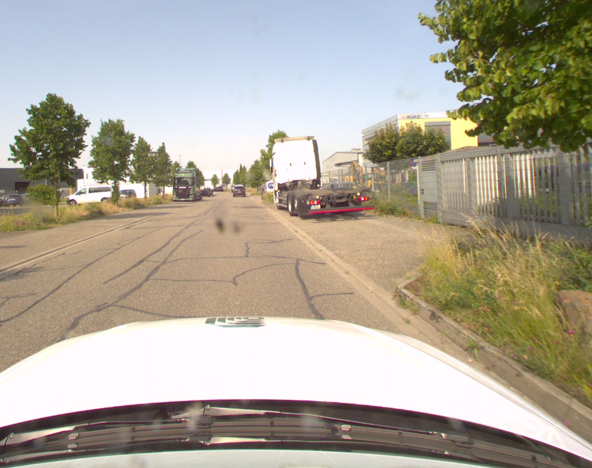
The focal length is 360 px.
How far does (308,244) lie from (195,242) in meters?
2.83

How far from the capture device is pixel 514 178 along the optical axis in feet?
29.6

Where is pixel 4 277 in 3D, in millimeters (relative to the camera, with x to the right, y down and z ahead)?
(-5281, 830, 5849)

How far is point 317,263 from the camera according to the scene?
7.13 m

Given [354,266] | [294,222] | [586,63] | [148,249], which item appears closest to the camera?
[586,63]

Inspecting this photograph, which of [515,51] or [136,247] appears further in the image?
[136,247]

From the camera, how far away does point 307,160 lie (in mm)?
19874

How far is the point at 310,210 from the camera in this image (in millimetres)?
12836

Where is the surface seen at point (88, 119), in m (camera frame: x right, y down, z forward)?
(-9.34, -4.99, 14.30)

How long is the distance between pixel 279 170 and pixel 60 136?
1097 centimetres

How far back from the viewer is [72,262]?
22.7 feet

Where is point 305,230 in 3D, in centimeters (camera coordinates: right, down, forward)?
(18, -14, 1137)

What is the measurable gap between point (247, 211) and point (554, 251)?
16165 millimetres

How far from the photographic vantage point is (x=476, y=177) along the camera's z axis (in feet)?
33.7

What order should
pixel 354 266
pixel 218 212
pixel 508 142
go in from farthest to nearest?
pixel 218 212 → pixel 354 266 → pixel 508 142

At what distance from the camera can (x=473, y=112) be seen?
3441 millimetres

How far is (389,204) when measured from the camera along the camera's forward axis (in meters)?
14.5

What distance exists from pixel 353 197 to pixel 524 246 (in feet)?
31.1

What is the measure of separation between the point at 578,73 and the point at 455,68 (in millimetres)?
757

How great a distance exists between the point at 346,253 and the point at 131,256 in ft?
14.8

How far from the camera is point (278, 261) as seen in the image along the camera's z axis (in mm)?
7091

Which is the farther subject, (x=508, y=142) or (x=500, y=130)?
(x=508, y=142)

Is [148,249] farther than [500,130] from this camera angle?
Yes
